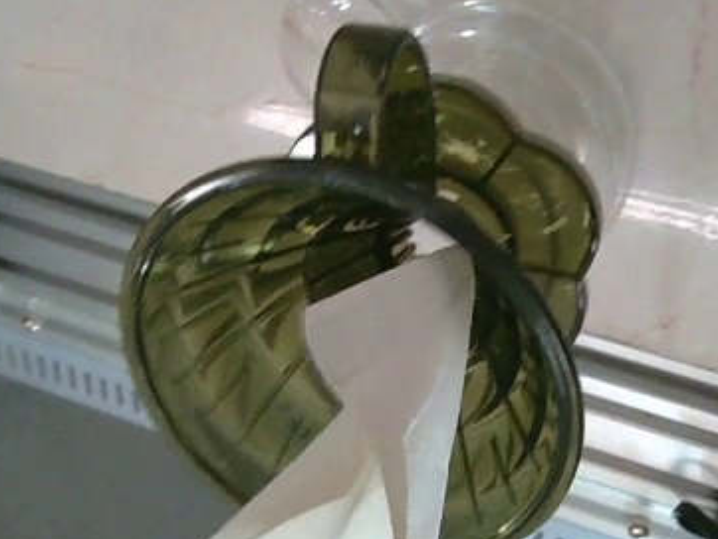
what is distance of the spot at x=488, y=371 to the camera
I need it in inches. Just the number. 7.3
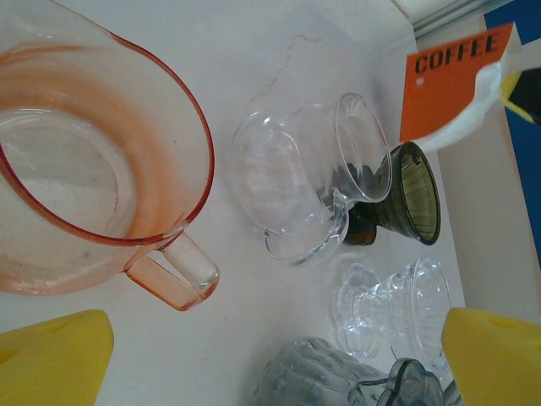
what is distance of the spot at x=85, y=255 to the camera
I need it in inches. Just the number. 6.6
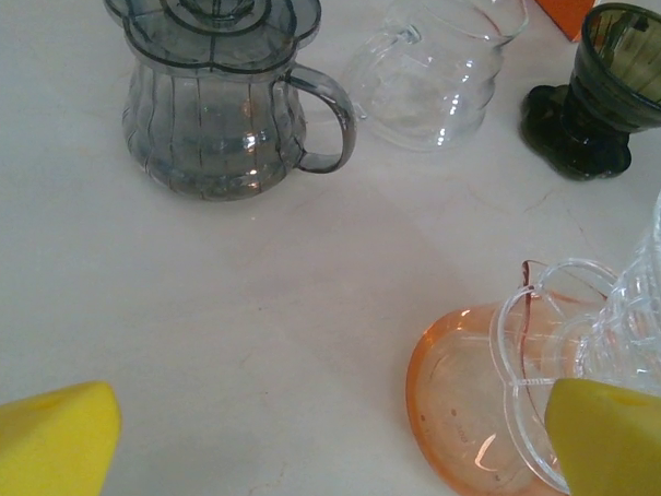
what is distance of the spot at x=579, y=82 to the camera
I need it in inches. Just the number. 11.6
